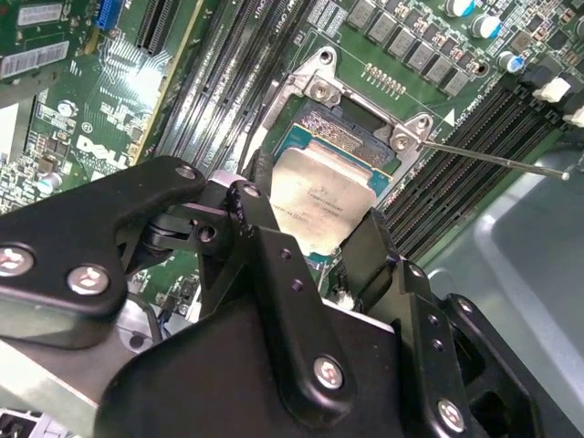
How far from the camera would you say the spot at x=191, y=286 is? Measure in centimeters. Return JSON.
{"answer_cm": 23.5}

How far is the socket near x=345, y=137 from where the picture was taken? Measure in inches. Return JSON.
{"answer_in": 6.9}

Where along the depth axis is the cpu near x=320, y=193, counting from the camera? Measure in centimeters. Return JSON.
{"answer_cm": 14.2}

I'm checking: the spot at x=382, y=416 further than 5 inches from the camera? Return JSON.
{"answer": false}

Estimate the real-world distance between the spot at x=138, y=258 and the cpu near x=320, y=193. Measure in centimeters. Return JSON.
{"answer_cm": 7.3}

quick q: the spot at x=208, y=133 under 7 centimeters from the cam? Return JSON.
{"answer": false}

